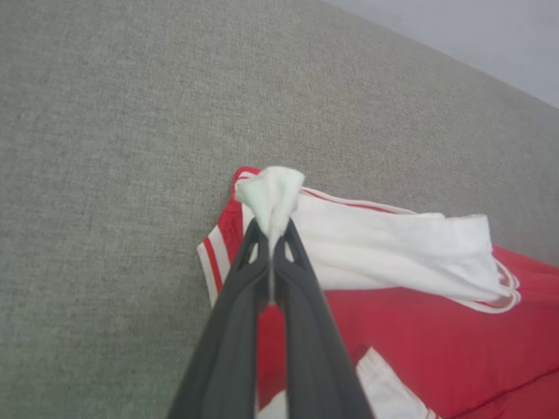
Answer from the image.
Prompt: How far does point (27,366) lie from the point of view of this shot?
[1] 13 centimetres [2] 8 centimetres
Response: 1

Prompt: How far is point (179,35) from where the picture was taken?
[1] 9 centimetres [2] 14 centimetres [3] 23 centimetres [4] 37 centimetres
Response: 3

Prompt: Which is closer to the camera if you compare point (548,326) and point (197,219)?
[1] point (197,219) [2] point (548,326)
Response: 1

Prompt: At what distance from the camera does point (523,344) appear?
[1] 14 centimetres [2] 25 centimetres [3] 44 centimetres
Response: 2

Prompt: How far do you reckon point (523,344) is from point (548,326)?
[1] 2 centimetres [2] 3 centimetres [3] 5 centimetres
Response: 3

Prompt: Between point (365,367) and point (400,50), which is nearer the lens?
[1] point (365,367) [2] point (400,50)
Response: 1

Prompt: What's the length of the vector from point (365,367) to point (27,366)?
[1] 17 centimetres [2] 63 centimetres [3] 9 centimetres [4] 33 centimetres
Response: 1

Prompt: Distance, point (197,219) to point (400,50)?
[1] 63 centimetres [2] 32 centimetres
Response: 2

